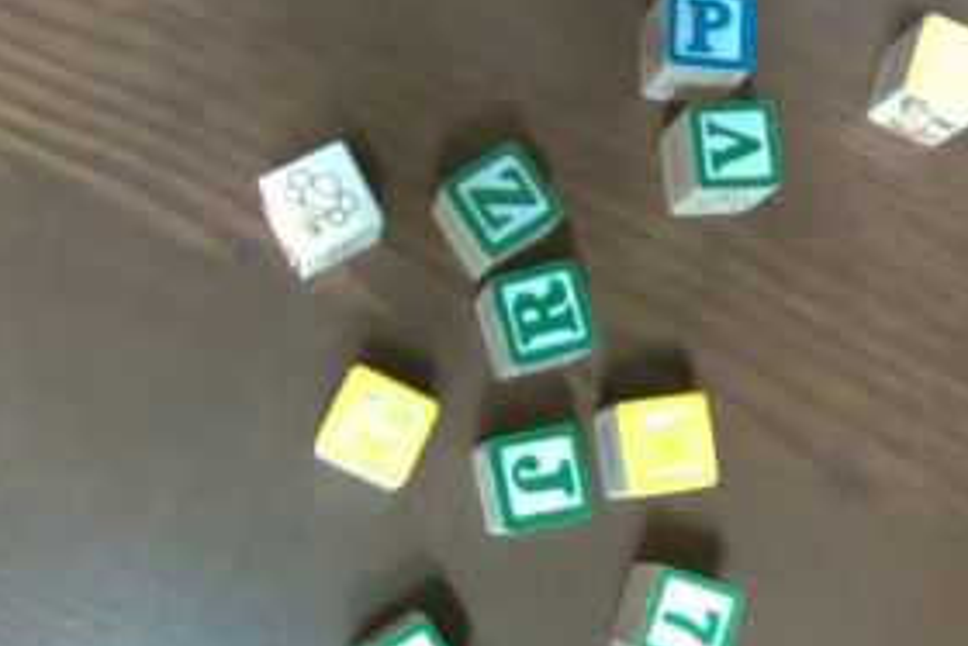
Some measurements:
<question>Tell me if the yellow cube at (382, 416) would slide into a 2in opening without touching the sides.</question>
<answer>yes</answer>
